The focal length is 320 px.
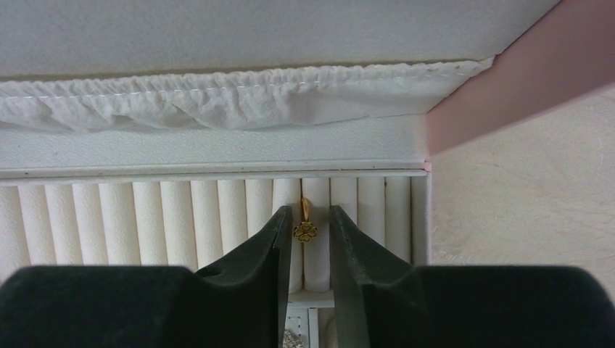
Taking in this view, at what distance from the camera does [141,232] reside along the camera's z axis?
15.1cm

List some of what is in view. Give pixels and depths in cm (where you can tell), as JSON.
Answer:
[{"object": "gold clover ring", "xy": [304, 230]}, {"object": "box lid", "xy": [290, 43], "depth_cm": 7.5}]

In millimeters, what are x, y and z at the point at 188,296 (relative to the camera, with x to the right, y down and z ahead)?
(-16, 15, 39)

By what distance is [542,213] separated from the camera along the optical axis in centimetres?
22.2

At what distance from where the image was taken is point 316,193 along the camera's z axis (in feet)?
0.490

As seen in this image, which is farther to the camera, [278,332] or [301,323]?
[301,323]

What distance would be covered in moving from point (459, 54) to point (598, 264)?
0.244 meters

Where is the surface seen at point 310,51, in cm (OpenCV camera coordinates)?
(-0.1, -3.2, 7.9)

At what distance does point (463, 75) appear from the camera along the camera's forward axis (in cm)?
8.9

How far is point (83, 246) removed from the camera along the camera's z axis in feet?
0.494

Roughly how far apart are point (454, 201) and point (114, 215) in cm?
20.6

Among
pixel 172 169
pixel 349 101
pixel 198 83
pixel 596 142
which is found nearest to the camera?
pixel 198 83

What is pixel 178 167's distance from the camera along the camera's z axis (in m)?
0.137

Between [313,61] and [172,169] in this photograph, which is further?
[172,169]

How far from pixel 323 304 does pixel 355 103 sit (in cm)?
9.3

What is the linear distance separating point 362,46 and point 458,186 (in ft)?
0.565

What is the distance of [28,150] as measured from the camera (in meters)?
0.133

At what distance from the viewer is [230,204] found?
14.9 cm
